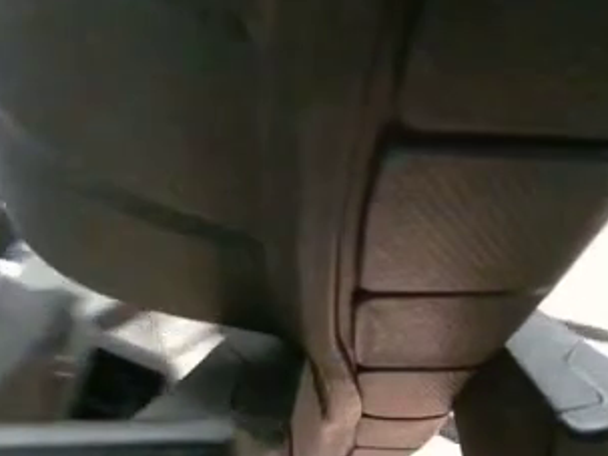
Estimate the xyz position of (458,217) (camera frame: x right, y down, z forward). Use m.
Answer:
(0.014, -0.001, 0.059)

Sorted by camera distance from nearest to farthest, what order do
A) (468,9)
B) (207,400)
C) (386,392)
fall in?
(468,9) < (207,400) < (386,392)

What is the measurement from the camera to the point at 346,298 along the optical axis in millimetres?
69

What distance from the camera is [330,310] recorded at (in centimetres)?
7.1

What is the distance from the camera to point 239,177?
58 mm

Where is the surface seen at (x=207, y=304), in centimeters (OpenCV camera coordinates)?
(-1.1, 0.8, 7.4)

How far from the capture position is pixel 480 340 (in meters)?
0.077

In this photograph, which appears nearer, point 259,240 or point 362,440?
point 259,240

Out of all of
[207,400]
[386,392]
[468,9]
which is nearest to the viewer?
[468,9]

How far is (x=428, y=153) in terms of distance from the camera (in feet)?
0.174

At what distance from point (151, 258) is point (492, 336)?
0.129ft

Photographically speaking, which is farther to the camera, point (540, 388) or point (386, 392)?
point (386, 392)

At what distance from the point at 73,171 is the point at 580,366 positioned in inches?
2.20

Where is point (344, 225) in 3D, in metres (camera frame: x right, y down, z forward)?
(0.004, 0.000, 0.061)

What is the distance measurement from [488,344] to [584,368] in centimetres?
1.1

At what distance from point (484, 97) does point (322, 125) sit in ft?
0.042

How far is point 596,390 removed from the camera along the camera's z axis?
0.214 feet

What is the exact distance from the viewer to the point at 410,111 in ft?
0.164

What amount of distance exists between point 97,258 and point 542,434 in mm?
49

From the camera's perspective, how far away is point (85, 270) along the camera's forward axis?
7.2cm

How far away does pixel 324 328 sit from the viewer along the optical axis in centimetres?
7.4

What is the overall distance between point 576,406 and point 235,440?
37 millimetres

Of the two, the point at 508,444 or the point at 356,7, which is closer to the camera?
the point at 356,7
